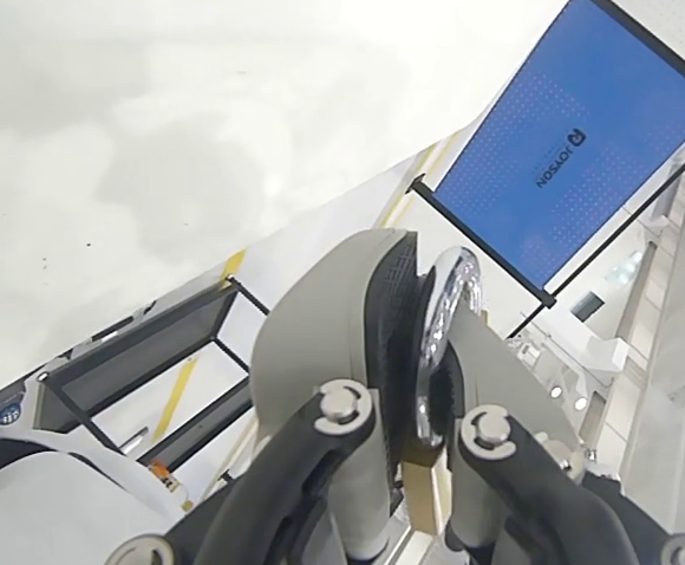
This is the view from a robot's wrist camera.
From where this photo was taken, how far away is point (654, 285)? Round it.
roughly 1071cm
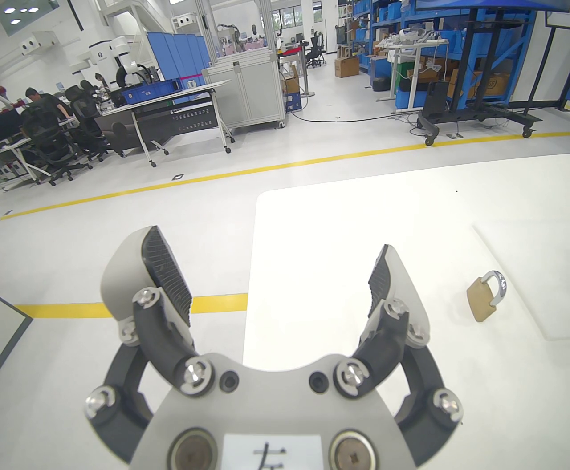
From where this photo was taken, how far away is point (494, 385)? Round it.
roughly 20cm
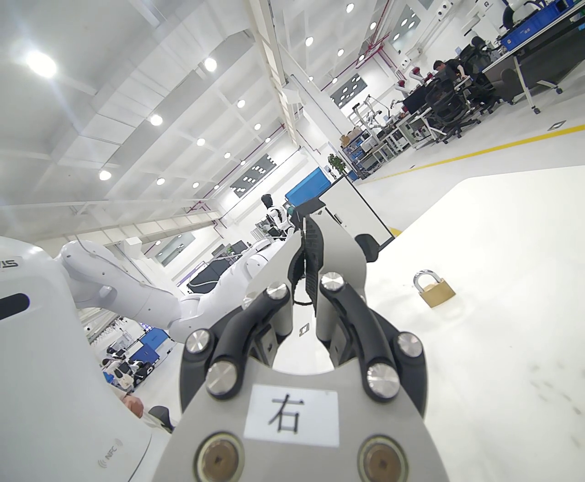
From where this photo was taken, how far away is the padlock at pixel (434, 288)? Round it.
roughly 34cm
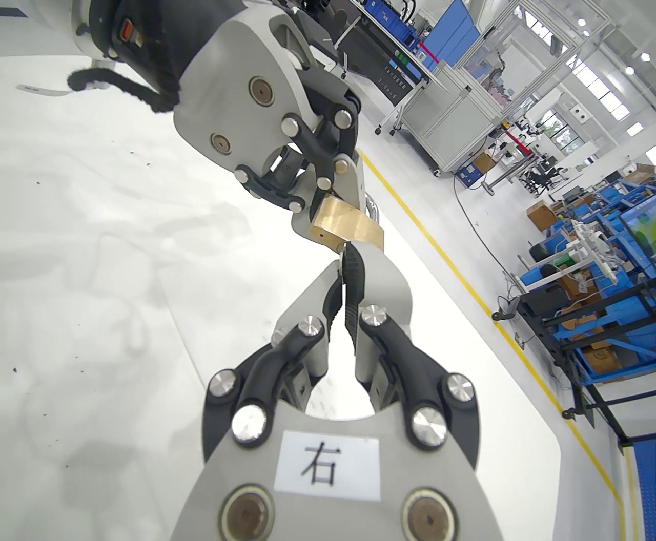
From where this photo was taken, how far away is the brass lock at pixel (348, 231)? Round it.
roughly 15cm
